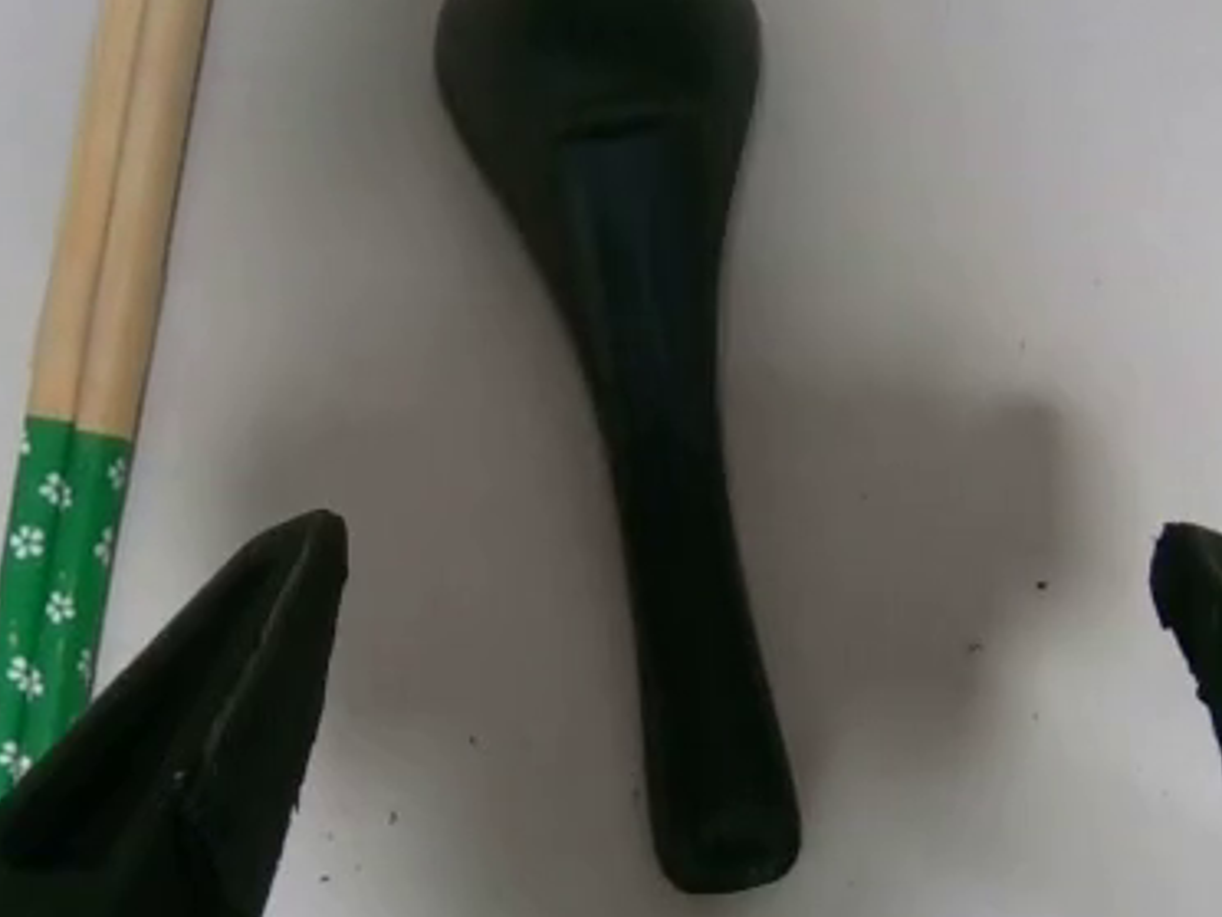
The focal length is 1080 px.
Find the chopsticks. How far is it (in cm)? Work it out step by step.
Pixel: (93, 317)
Edges: (27, 402), (140, 422)
Size in the image = √((140 − 27)² + (422 − 402)²) = 115 px
Physical size ≈ 1.6 cm
Depth = focal length × physical size / size in the image = 1080 × 1.6 / 115 = 15.0 cm
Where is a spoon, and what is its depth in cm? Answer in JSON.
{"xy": [655, 415], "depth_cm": 15.9}
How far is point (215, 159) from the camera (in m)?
0.17
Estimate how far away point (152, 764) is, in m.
0.09
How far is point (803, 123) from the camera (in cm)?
17.4
